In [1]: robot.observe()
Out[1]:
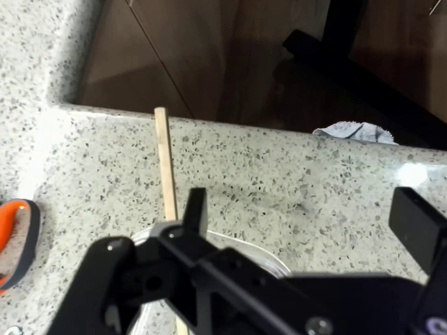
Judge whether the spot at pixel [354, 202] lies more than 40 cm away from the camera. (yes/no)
no

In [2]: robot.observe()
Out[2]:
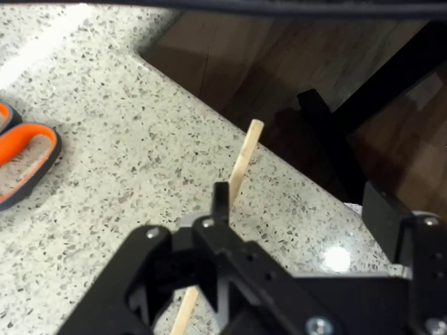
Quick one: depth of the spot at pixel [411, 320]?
7.3 cm

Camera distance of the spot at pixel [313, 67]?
137.3 cm

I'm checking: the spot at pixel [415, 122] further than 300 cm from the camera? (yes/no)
no

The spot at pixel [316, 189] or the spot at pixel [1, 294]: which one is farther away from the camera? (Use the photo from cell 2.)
the spot at pixel [316, 189]

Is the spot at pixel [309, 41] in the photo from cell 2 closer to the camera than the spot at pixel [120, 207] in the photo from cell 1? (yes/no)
no

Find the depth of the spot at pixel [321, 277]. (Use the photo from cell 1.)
9.6 cm

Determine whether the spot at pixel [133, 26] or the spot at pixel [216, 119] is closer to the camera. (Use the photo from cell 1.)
the spot at pixel [133, 26]

